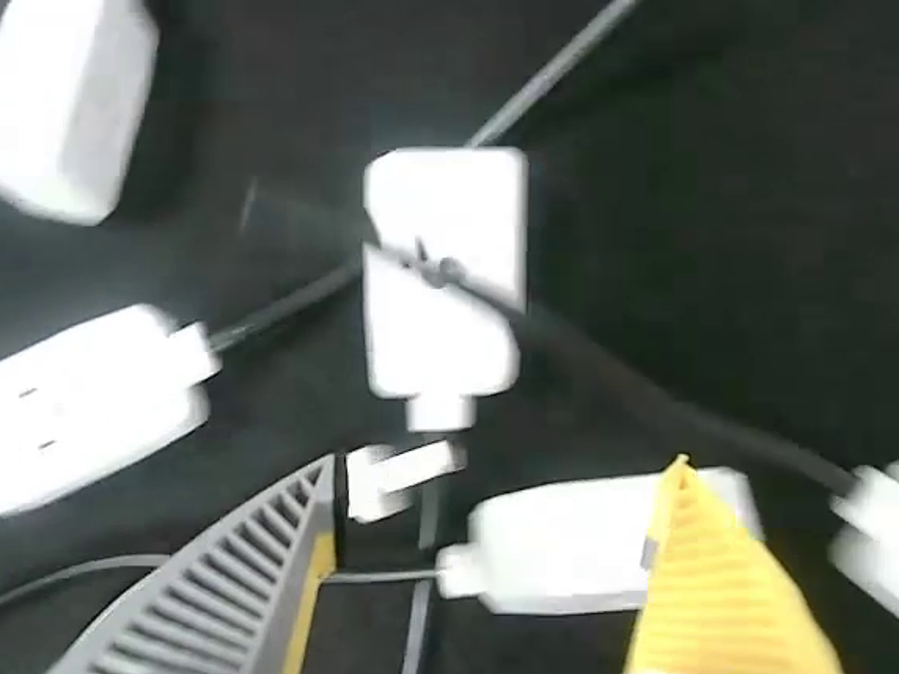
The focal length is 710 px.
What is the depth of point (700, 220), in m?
0.16
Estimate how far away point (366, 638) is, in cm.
15.8
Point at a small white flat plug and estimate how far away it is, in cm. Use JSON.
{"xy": [396, 475], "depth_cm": 14.1}
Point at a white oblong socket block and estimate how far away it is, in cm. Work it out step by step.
Location: (561, 550)
Endpoints: (548, 484), (552, 613)
Apparent size = sqrt((552 - 548)^2 + (613 - 484)^2) = 129 px
Physical size ≈ 2.6 cm
Depth = focal length * physical size / apparent size = 710 * 2.6 / 129 = 14.3 cm
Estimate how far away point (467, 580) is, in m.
0.14
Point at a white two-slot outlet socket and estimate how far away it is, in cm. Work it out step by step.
Location: (66, 409)
Endpoints: (49, 339), (113, 472)
Apparent size = sqrt((113 - 49)^2 + (472 - 339)^2) = 148 px
Physical size ≈ 3.1 cm
Depth = focal length * physical size / apparent size = 710 * 3.1 / 148 = 14.9 cm
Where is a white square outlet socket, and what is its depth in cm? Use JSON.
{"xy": [445, 238], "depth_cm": 13.9}
